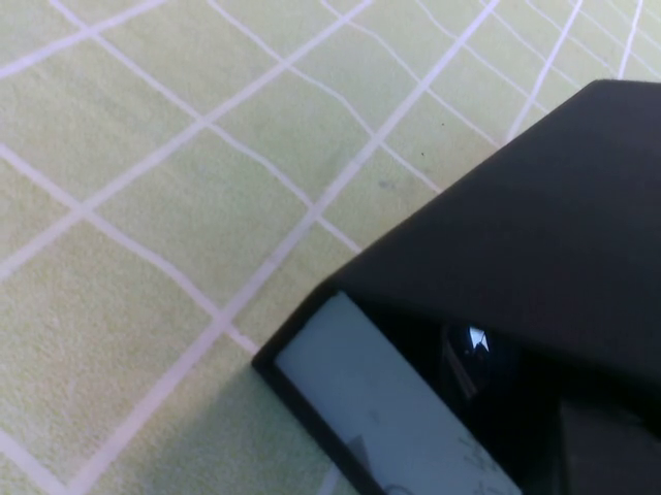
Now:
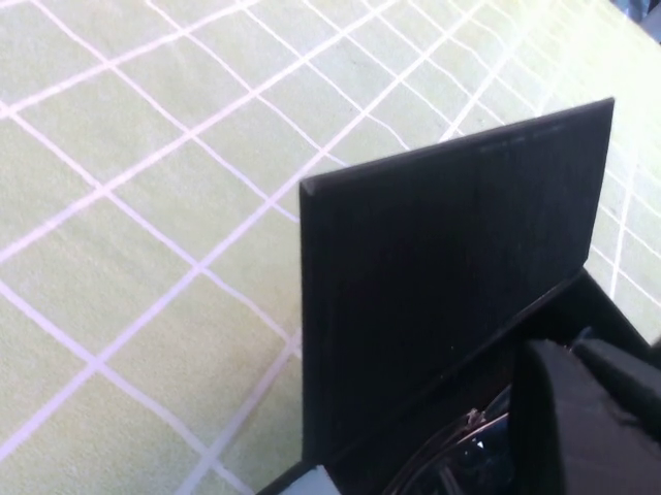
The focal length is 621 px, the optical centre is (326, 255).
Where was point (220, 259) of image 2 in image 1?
[229, 115]
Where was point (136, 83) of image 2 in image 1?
out of view
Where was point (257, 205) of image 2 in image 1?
[270, 66]
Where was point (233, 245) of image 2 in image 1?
[244, 103]
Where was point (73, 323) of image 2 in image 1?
[54, 166]
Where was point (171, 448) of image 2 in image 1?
[176, 306]
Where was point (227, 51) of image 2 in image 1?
out of view
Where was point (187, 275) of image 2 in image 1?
[190, 128]
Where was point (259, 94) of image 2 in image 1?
out of view
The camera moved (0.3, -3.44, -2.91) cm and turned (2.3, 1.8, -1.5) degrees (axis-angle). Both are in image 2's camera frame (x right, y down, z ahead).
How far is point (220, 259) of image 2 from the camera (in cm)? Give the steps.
Match in image 1: (229, 115)
Lens distortion: small
Corrected for the turn = (229, 115) rotated by (-2.3, -1.8, 1.5) degrees = (213, 138)
Shift in y = 138 - 259 = -121 px
Pixels from centre = 138 - 255 = -117 px
Depth = (focal length * move down - pixels from centre * move ahead) / shift = (621 * (-3.44) - (-117) * (-2.91)) / (-121) = (-2136.24 - 340.47) / (-121) = -2476.71 / (-121) = 20.5 cm
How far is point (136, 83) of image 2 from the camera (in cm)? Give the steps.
Match in image 1: out of view, so can't triangulate
Depth ~ 23.3 cm
